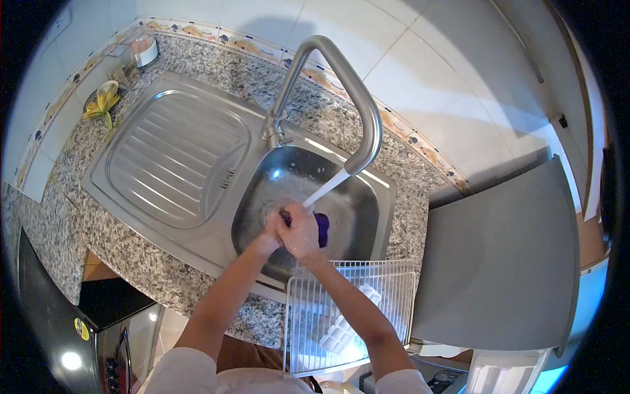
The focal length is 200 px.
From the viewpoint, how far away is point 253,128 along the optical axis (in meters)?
0.498

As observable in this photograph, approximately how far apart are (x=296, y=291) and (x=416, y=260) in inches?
16.23

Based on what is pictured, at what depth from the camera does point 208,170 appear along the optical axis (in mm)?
437

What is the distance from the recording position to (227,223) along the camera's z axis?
16.03 inches

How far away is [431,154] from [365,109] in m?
0.458

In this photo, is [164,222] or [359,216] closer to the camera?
[164,222]

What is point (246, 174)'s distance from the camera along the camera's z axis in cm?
46.2

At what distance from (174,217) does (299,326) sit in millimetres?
363

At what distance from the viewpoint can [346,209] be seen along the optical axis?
63.0 cm

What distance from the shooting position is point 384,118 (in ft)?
1.608

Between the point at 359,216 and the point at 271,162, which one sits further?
the point at 359,216

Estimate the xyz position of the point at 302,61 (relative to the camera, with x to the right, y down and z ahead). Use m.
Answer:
(-0.012, -0.216, 0.279)

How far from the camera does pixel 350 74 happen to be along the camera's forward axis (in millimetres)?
203

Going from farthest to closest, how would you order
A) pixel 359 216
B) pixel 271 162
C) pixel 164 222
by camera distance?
pixel 359 216 → pixel 271 162 → pixel 164 222

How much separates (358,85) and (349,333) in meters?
0.496

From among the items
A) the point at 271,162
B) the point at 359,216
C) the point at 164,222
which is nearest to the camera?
the point at 164,222

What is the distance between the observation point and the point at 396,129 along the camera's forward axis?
0.508 meters

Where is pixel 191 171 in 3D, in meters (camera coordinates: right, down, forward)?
(-0.279, -0.052, 0.414)

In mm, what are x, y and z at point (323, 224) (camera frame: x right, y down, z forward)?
(38, 81, 535)

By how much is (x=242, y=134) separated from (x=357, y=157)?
0.362m

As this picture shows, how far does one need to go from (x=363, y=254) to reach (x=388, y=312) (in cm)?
19.9

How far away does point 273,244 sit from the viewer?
0.404 m
